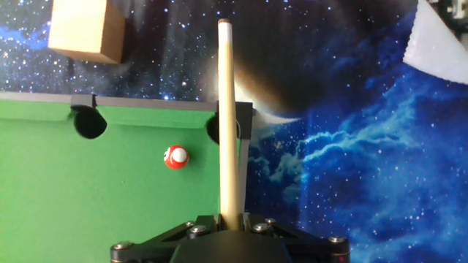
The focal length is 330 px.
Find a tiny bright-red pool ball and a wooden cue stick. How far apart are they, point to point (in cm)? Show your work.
Tiny bright-red pool ball: at (176, 154), depth: about 33.1 cm
Wooden cue stick: at (228, 120), depth: about 18.3 cm
Gap in the image plane: about 6.3 cm
Depth gap = 33.1 - 18.3 = 14.8 cm
Straight-line distance = sqrt(gap in the image plane^2 + depth gap^2) = sqrt(6.3^2 + 14.8^2) = 16.1 cm
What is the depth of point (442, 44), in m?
0.37
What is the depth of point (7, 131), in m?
0.36
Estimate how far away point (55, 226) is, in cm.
35.8
